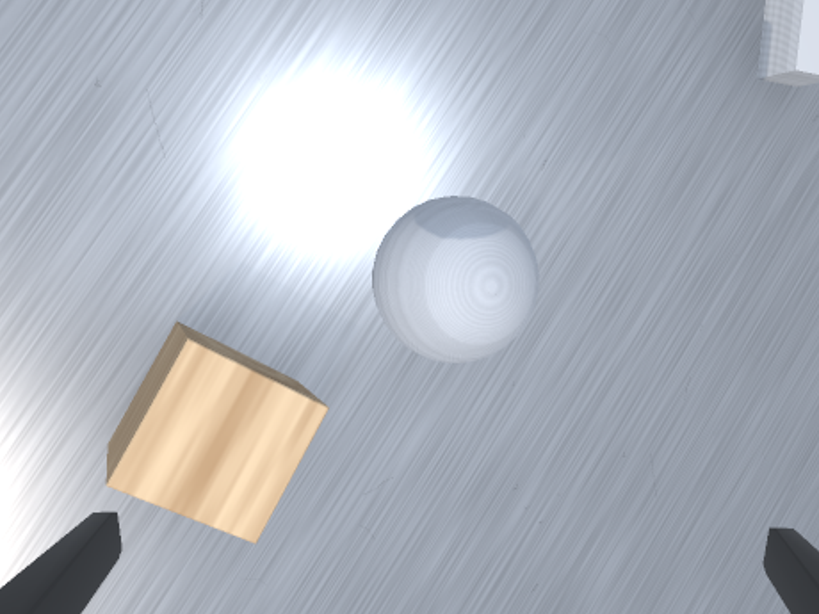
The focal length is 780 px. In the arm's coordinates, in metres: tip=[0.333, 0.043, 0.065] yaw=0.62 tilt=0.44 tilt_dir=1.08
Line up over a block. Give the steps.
Block: at (805, 0)
Where the gripper would land: (292, 395)
Error right in the image ≈ 0.215 m
Error up in the image ≈ 0.148 m
Image right, in the arm's axes = (cos(yaw), sin(yaw)) = (cos(0.62), sin(0.62)) = (0.814, 0.581)
Image up, in the arm's axes = (-sin(yaw), cos(yaw)) = (-0.581, 0.814)
Move = error right × image right + error up × image up = 0.215 × (0.814, 0.581) + 0.148 × (-0.581, 0.814) = (0.089, 0.245) m
New position = tip + move = (0.333, 0.043) + (0.089, 0.245) = (0.422, 0.288) m
Distance to move = √(0.089² + 0.245²) = 0.261 m
Lined up already (within 0.02 m)? 0.261 ≥ 0.02, so no
